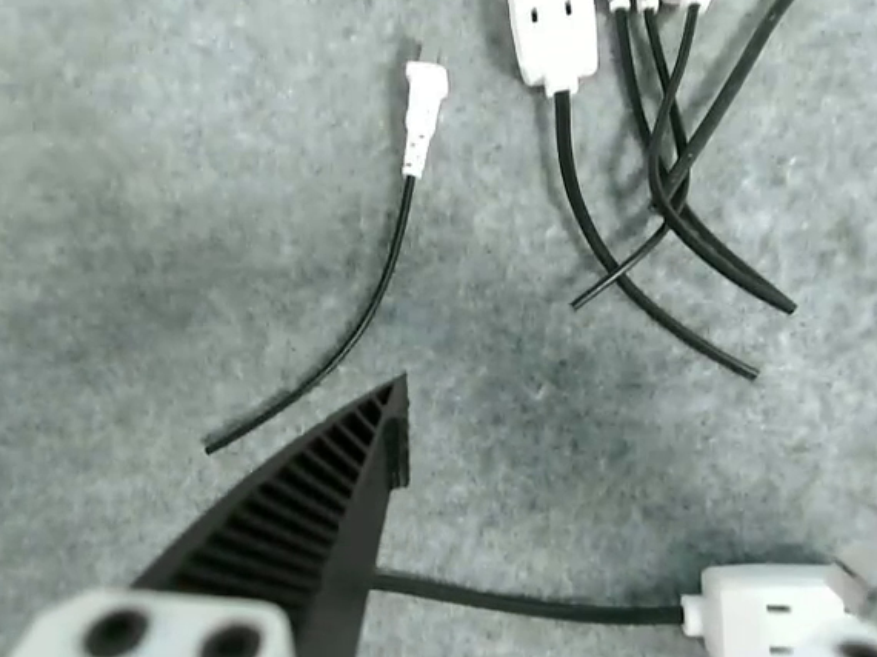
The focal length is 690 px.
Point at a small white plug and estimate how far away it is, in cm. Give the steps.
Pixel: (426, 76)
Endpoints: (423, 170), (428, 59)
Span in the image = √((428 − 423)² + (170 − 59)²) = 111 px
Real span ≈ 3.7 cm
Depth = focal length × real span / span in the image = 690 × 3.7 / 111 = 23.0 cm
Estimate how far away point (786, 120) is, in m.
0.25
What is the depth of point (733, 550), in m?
0.23
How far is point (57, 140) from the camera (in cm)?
27.5
